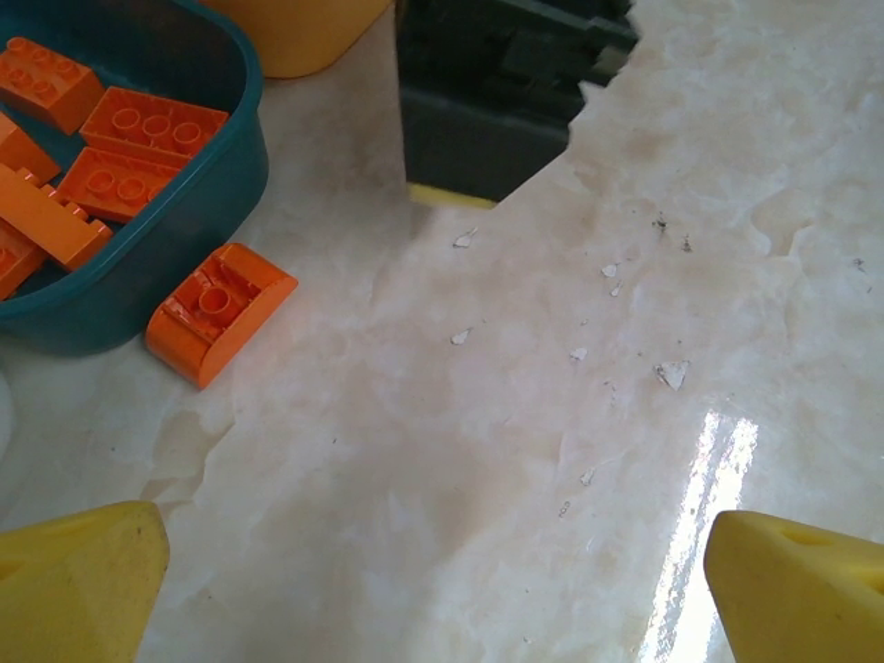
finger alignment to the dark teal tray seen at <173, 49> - Left: 128 mm, then up: 83 mm.
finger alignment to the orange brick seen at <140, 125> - Left: 146 mm, then up: 49 mm.
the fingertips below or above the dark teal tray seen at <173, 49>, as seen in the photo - Below.
